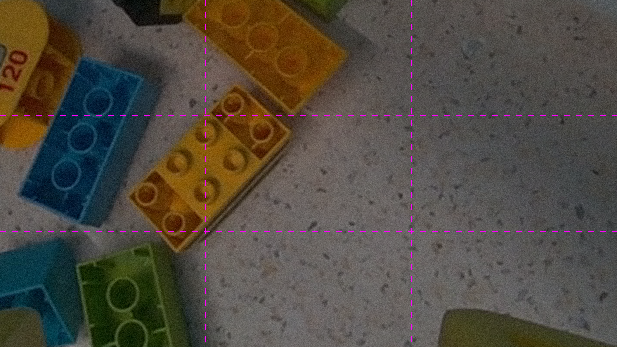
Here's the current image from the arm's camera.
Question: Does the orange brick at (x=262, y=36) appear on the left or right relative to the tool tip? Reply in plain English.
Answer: Right.

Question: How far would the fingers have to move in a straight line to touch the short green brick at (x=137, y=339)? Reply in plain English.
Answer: About 6.9 inches from the short green brick at (x=137, y=339).

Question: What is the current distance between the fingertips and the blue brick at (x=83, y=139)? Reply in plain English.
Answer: Close to 7.9 inches.

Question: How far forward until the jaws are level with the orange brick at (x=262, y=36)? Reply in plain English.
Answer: About 7.3 inches, forward only.

